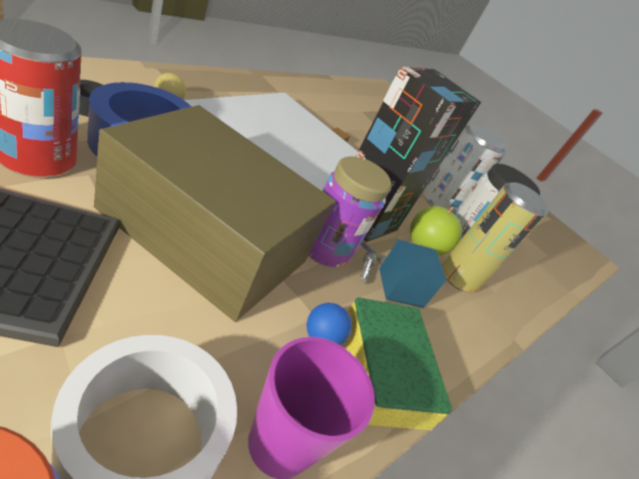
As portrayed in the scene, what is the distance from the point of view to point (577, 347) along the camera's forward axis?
1710mm

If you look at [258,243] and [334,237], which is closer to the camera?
[258,243]

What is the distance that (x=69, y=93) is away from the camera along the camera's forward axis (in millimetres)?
378

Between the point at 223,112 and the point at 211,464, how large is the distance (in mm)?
456

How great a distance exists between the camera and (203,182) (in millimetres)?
363

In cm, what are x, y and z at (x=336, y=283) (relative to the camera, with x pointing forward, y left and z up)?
(46.4, -1.8, -4.6)

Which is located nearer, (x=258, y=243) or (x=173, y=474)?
(x=173, y=474)

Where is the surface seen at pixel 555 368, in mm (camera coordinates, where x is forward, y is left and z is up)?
(1567, -830, -455)

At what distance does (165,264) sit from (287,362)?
0.166 m

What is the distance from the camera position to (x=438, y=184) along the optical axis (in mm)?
647

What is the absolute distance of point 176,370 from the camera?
29.7 cm

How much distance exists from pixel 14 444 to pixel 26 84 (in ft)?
0.961

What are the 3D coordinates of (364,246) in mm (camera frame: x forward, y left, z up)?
(525, -53, -9)

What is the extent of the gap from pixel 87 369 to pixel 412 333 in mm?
261

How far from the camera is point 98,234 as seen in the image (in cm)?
37.7

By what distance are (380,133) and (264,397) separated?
0.318 metres

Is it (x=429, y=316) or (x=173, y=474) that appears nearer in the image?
(x=173, y=474)

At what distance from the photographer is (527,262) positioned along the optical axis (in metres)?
0.652

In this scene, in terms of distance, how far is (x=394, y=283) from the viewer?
46.4 cm

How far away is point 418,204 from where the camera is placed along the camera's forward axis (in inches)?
25.90

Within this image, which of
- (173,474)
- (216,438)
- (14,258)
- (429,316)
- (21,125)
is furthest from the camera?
(429,316)

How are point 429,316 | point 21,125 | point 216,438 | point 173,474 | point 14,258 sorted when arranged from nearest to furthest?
point 173,474 < point 216,438 < point 14,258 < point 21,125 < point 429,316

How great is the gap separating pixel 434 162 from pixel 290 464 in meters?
0.350
